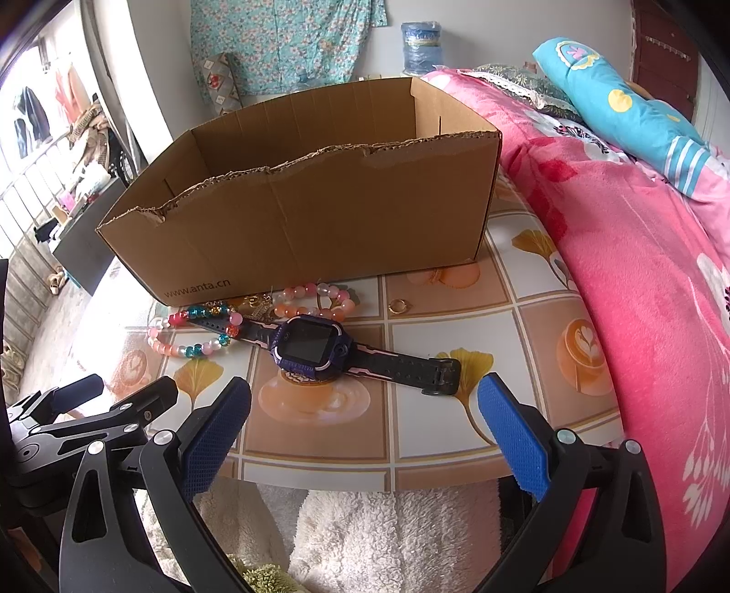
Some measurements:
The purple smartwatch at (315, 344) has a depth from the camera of 179mm.
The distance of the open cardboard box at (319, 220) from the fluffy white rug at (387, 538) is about 218mm.
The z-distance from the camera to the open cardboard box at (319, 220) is 172mm.
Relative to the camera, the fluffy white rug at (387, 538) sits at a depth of 138mm.
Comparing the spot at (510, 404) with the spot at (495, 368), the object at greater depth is the spot at (495, 368).
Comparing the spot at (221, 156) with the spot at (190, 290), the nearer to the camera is the spot at (190, 290).
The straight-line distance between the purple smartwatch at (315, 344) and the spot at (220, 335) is 81mm.
